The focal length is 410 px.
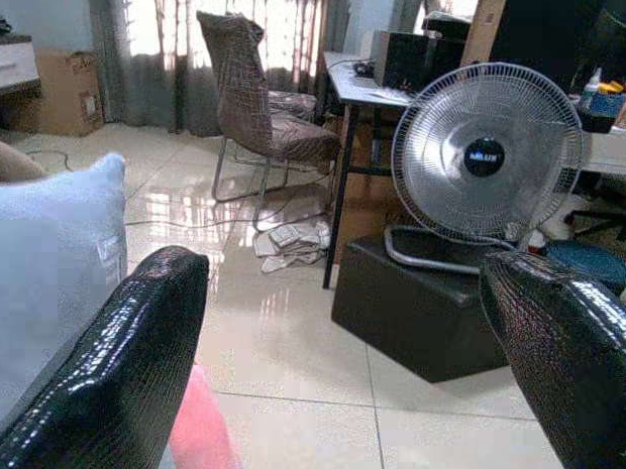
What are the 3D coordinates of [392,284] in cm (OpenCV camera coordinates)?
(20.8, 13.3, 108.2)

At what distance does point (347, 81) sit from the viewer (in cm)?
137.4

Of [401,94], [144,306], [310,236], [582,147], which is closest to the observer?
[144,306]

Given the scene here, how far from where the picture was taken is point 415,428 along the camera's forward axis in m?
1.004

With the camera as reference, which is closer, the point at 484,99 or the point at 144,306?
the point at 144,306

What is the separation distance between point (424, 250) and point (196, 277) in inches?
42.44

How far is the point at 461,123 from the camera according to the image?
3.276 ft

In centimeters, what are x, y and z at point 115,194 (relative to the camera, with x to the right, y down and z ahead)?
(-15.2, -3.1, 32.0)

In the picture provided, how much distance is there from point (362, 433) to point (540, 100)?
0.889 metres

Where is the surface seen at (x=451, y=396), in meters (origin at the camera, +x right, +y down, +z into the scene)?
(0.367, 0.429, 1.086)

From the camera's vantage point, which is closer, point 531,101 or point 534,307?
point 534,307

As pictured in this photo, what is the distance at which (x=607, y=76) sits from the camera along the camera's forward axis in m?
1.191

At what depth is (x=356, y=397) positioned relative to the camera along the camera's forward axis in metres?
1.064

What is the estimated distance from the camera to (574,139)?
960mm

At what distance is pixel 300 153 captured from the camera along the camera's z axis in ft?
5.419

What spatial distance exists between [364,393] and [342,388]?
59 mm

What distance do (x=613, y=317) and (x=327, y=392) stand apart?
1079 mm

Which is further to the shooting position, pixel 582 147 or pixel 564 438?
pixel 582 147

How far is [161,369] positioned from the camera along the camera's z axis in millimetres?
73

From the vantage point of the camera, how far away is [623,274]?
1.150m

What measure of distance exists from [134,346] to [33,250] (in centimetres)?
24.5

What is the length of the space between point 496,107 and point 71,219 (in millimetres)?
961

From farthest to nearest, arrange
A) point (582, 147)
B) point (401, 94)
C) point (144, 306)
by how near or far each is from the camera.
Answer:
point (401, 94), point (582, 147), point (144, 306)
